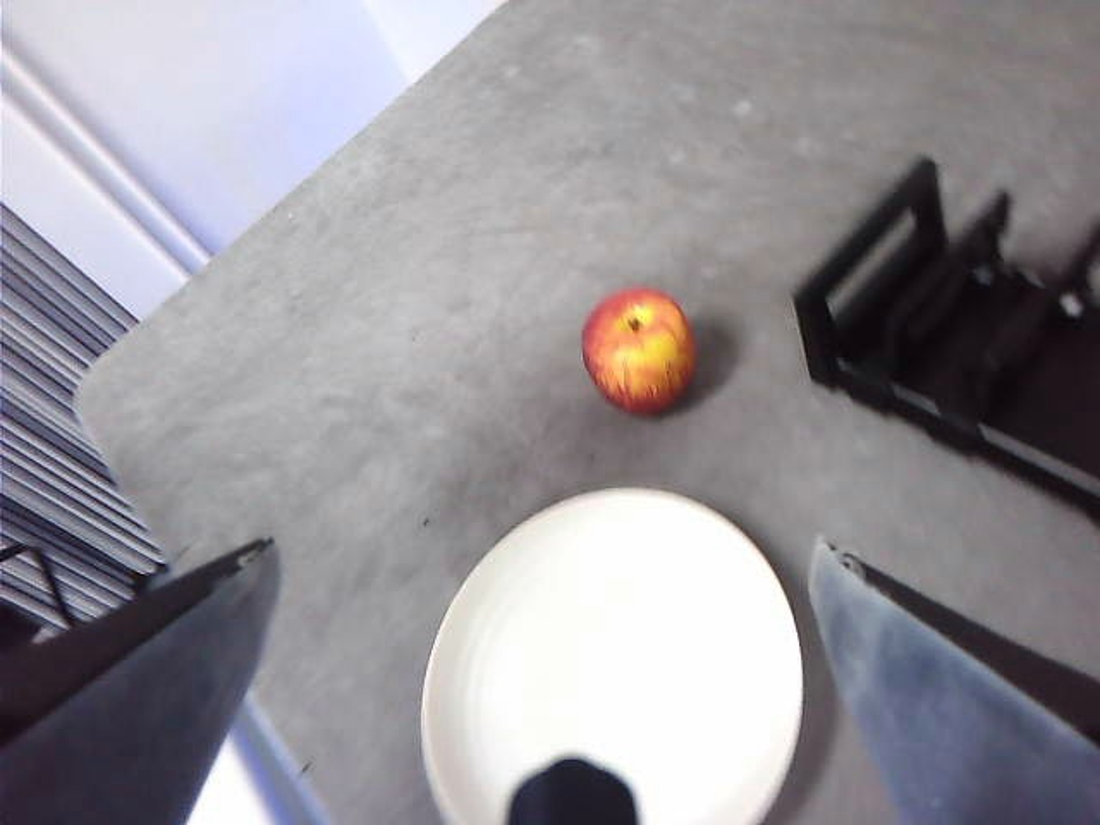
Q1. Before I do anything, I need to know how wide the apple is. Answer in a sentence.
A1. The real width of the apple is roughly 6.8 centimetres.

